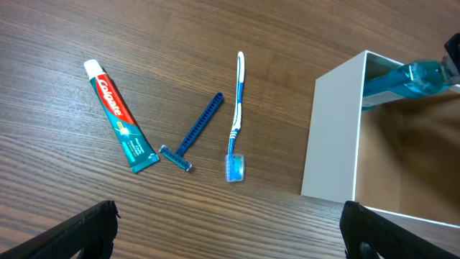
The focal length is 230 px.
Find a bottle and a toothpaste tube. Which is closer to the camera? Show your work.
Bottle: pixel (422, 78), depth ≈ 24.3 cm
Toothpaste tube: pixel (141, 155), depth ≈ 28.4 cm
Comparison: 24.3 < 28.4
Answer: bottle
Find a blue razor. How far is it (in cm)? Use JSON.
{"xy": [175, 157], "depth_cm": 29.4}
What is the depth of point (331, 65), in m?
0.39
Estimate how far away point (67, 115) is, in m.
0.28
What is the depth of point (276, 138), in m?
0.34
